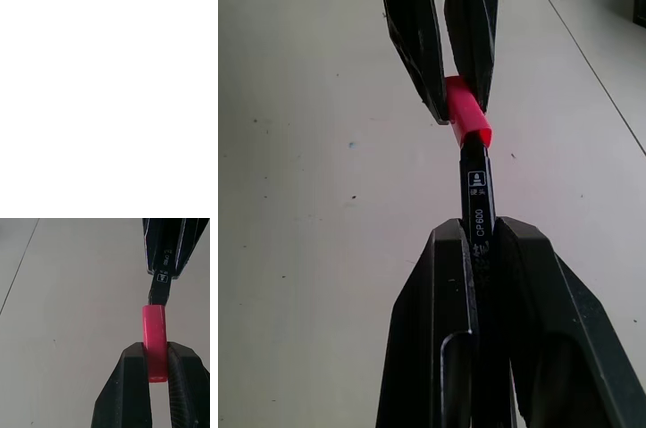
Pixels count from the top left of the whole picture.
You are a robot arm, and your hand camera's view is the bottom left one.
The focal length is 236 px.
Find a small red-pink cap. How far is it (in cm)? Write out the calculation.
Location: (154, 340)
Edge pixels: (152, 305), (157, 382)
Size in the image = √((157 - 152)² + (382 - 305)²) = 77 px
True size ≈ 3.2 cm
Depth = focal length · true size / size in the image = 236 · 3.2 / 77 = 9.8 cm
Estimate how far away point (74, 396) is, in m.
0.169
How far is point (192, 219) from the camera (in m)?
0.113
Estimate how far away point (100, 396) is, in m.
0.068
